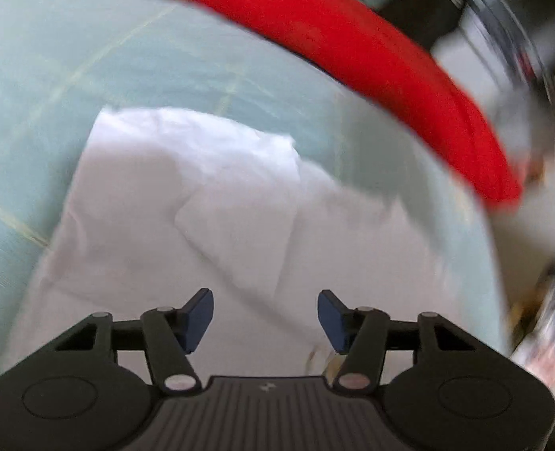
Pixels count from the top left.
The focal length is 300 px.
**Question:** Which is further off, the spot at (41, 228) or the spot at (364, 314)? Format: JSON
**Answer:** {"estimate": "spot at (41, 228)"}

**Question:** Which is further off, the spot at (260, 211) or the spot at (149, 225)? Format: JSON
**Answer:** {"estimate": "spot at (260, 211)"}

**Question:** Which is further off, the spot at (506, 281) or the spot at (281, 370)? Format: JSON
**Answer:** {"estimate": "spot at (506, 281)"}

**Question:** Give the depth of the spot at (275, 165) relative to the camera. Use millimetres. Format: JSON
**Answer:** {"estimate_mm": 284}

